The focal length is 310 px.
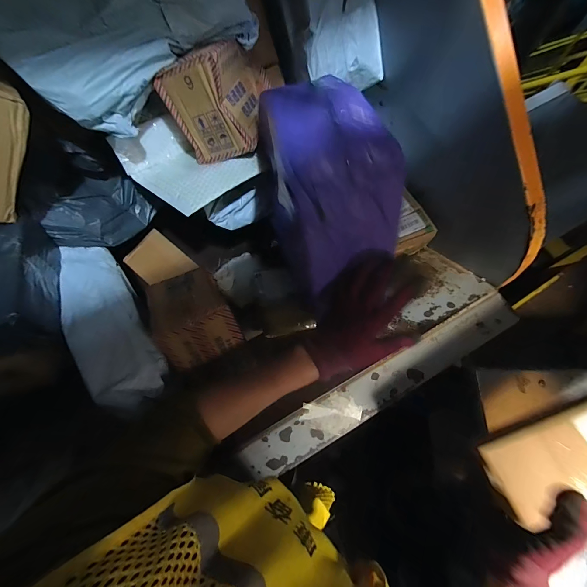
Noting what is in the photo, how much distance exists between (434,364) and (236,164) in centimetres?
47.4

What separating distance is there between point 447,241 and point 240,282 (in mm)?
469

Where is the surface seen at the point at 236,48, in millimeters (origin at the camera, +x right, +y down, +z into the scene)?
(-85, -368, 460)

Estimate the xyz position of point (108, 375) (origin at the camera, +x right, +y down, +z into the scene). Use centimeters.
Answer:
(-25.7, 11.4, 42.3)

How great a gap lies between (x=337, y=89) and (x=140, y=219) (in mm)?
416

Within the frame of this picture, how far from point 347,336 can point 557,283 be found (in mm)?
1646

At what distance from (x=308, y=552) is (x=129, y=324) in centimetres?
36.4

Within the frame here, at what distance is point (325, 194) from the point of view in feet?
1.074

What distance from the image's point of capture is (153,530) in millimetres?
224

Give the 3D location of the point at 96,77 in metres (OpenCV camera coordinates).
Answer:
(-0.243, -0.267, 0.378)

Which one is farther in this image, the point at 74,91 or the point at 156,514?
the point at 74,91

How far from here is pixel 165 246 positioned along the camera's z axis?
57.6 centimetres

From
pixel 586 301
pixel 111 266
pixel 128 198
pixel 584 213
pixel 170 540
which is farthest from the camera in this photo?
pixel 586 301

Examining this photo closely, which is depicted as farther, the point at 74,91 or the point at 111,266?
the point at 111,266

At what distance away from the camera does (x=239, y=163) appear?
1.608 ft

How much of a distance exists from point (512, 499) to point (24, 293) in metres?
0.609

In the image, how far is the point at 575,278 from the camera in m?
1.443

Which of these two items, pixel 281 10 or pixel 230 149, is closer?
pixel 230 149

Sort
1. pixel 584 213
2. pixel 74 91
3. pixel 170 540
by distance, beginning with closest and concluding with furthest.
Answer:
1. pixel 170 540
2. pixel 74 91
3. pixel 584 213

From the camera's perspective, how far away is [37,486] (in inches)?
21.26

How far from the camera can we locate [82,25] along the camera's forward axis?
35.8 centimetres

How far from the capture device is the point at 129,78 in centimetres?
39.5

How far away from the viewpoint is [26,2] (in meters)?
0.335
